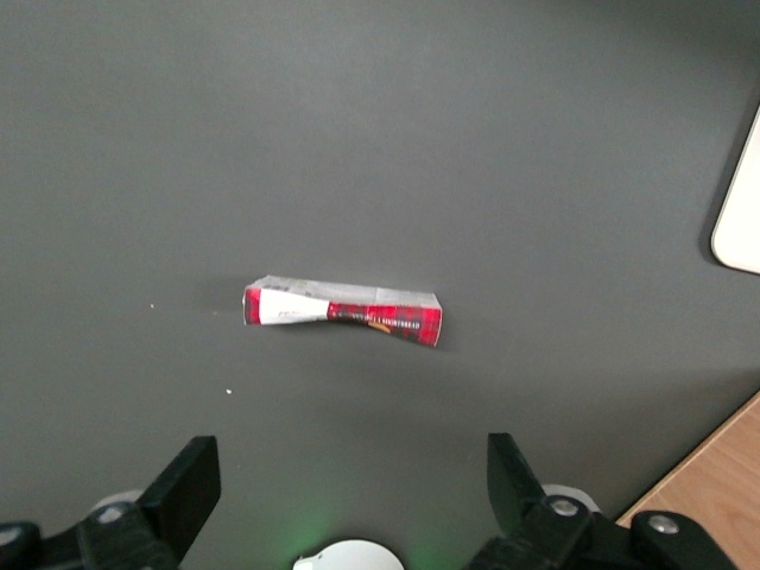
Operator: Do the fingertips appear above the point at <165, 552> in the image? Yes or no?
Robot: Yes.
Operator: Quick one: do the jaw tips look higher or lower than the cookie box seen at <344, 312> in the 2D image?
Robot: In the 2D image, the jaw tips appear lower than the cookie box seen at <344, 312>.
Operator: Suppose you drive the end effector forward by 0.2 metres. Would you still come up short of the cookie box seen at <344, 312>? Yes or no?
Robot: Yes.
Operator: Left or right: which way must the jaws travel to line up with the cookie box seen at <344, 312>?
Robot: Looks like left.
